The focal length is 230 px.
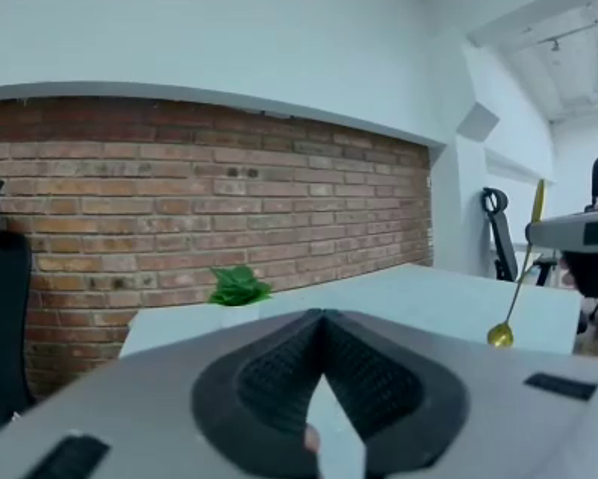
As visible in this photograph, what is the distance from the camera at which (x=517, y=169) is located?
182.3 centimetres

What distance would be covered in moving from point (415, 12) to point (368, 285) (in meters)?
1.69

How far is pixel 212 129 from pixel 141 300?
60.9cm

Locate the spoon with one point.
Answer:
[501, 335]

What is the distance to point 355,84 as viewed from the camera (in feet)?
2.52

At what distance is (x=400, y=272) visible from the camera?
1.01 meters

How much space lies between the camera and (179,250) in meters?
0.71

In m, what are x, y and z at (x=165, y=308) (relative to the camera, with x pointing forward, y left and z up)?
(0.703, 0.430, -0.232)

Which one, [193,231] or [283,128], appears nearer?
[193,231]

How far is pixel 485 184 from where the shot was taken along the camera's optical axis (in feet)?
3.80

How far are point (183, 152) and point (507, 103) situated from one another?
320.7 centimetres

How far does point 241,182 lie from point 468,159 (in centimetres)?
126.2

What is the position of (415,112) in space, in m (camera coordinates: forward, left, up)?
(0.931, -0.578, 0.621)

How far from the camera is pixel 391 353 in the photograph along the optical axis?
73mm

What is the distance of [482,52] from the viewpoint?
0.93m

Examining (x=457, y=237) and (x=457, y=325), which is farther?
(x=457, y=237)

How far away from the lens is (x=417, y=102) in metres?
0.93

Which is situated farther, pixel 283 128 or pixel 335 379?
pixel 283 128
